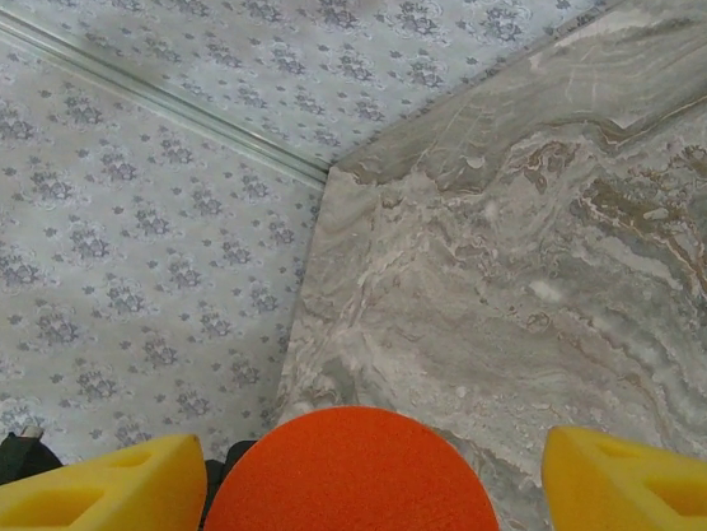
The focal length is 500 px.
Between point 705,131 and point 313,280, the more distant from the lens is point 313,280.
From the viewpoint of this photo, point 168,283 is 722mm away.
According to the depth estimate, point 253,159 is 822mm from the camera.
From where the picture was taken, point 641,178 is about 354mm away.
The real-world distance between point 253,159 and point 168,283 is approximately 245mm.
